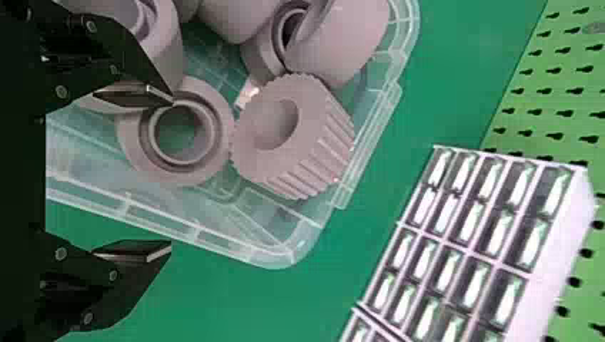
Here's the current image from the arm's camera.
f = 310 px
- point (x=541, y=301) distance from viewpoint: 430 millimeters
- point (x=201, y=42) observed depth: 315 millimeters
- estimated depth of point (x=283, y=247): 269 millimeters
- point (x=66, y=141) z-depth: 237 millimeters
- point (x=388, y=74) camera depth: 287 millimeters
- camera range to point (x=365, y=81): 307 millimeters
